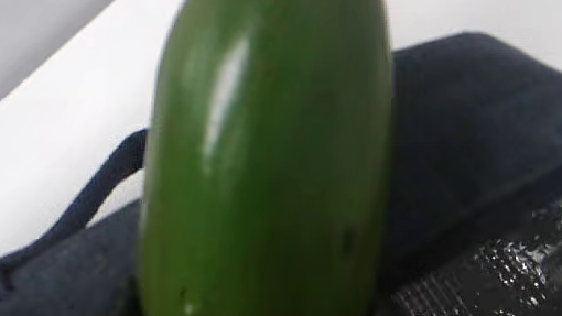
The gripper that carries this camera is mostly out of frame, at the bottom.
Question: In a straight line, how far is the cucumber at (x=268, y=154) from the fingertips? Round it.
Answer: 5 centimeters

